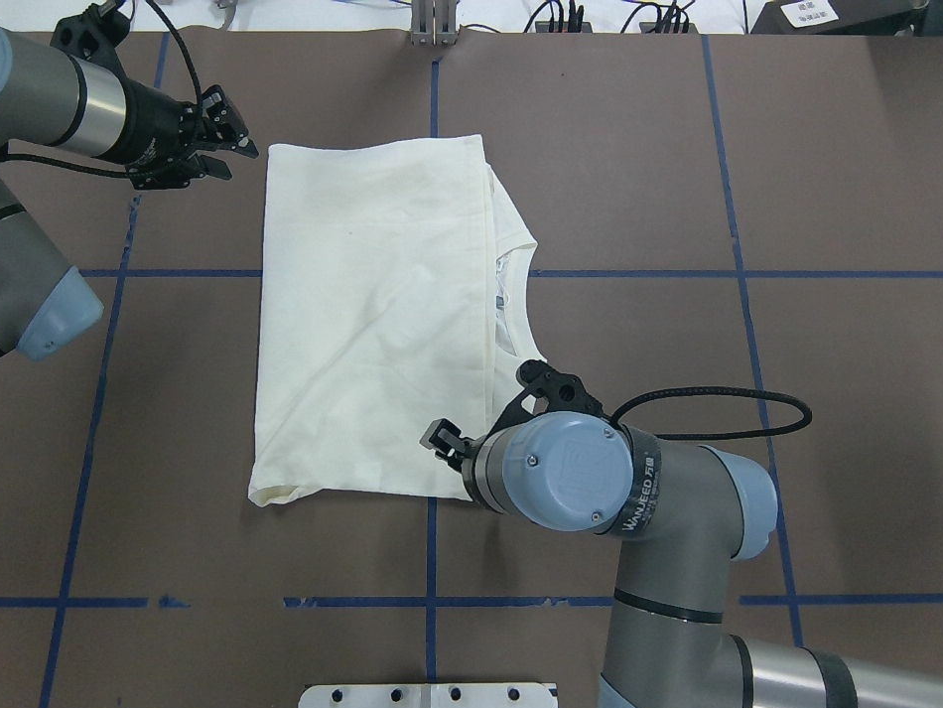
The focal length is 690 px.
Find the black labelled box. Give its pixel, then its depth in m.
(781, 17), 1.118 m
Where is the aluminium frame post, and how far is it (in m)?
(432, 22), 0.991 m
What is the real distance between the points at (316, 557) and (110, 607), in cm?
22.6
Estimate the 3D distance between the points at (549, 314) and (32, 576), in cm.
66.7
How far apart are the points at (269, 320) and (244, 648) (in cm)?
37.5
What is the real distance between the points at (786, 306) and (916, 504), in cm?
27.4
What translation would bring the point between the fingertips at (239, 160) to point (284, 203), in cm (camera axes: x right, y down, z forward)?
1.3, 1.3, 15.2
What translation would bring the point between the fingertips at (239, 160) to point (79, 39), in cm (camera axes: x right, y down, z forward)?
-9.2, -6.1, -15.7
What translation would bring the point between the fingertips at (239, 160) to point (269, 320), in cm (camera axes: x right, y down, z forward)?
0.8, 17.0, 9.5
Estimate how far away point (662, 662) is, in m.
0.459
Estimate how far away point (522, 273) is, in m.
0.897
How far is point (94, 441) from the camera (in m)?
0.820
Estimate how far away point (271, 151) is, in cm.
95.4
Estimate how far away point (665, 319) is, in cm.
88.5
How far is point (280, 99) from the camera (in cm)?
99.5
